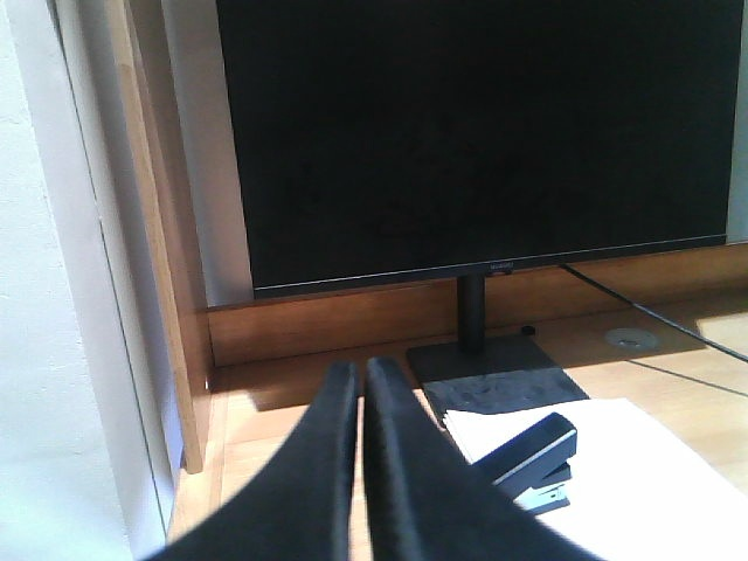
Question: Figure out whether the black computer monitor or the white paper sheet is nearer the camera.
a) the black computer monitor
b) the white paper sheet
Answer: b) the white paper sheet

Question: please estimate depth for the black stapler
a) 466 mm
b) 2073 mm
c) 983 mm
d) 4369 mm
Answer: a) 466 mm

